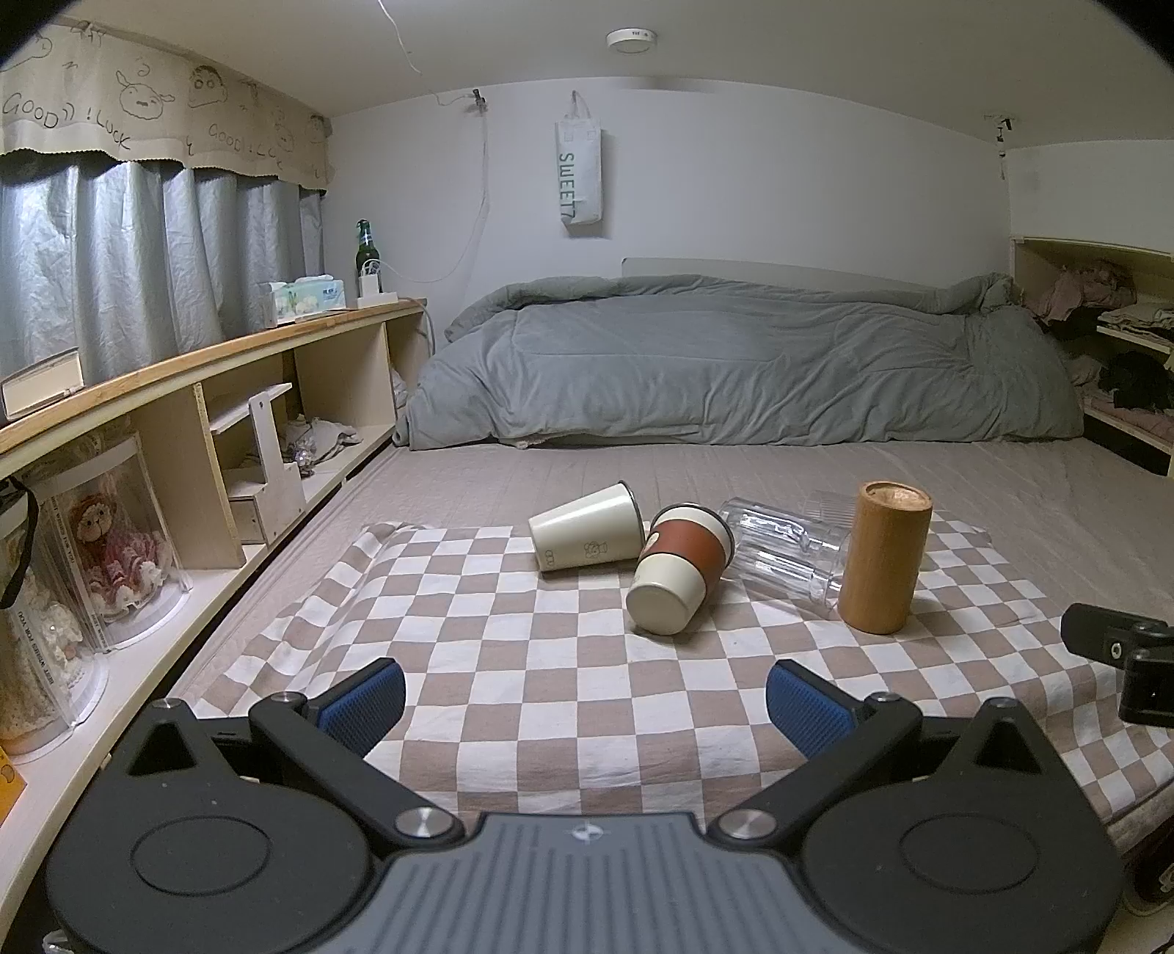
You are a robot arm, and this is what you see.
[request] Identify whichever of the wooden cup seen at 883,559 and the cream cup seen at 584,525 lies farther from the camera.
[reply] the cream cup
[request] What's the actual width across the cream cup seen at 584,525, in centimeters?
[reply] 6.7 cm
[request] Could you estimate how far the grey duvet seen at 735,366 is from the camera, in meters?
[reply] 1.174 m
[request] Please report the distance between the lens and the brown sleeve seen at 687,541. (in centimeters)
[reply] 46.8 cm
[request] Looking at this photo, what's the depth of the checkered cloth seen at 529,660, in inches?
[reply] 17.2 in
